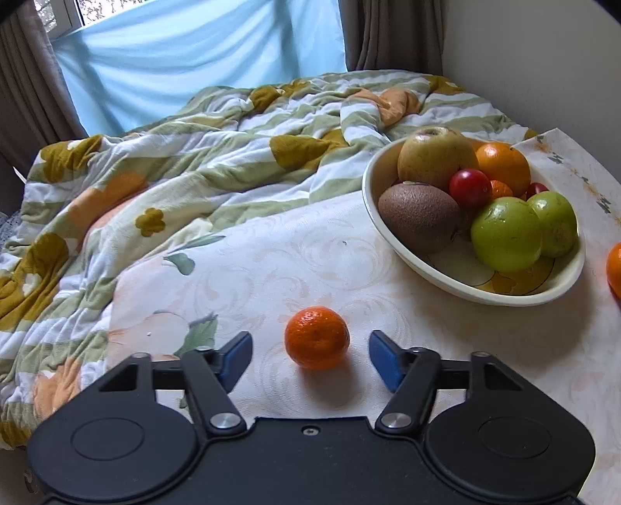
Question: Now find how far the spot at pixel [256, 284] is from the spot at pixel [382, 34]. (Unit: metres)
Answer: 1.334 m

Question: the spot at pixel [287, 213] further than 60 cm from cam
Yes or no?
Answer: No

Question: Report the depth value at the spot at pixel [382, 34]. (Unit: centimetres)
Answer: 93.6 cm

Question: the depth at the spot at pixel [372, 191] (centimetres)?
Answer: 21.2 cm

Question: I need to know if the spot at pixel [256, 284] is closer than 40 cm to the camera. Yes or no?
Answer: Yes

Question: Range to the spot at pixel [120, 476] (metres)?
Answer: 0.036 m

